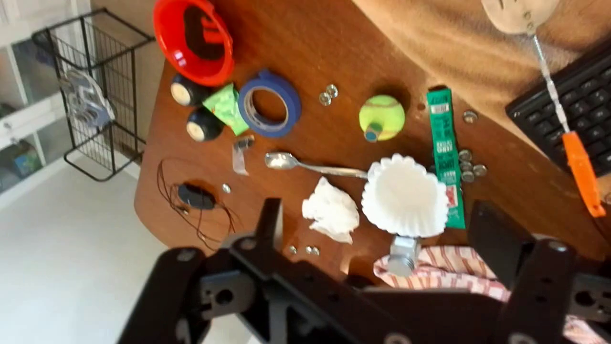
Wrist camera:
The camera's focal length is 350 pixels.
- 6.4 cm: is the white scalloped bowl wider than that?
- Yes
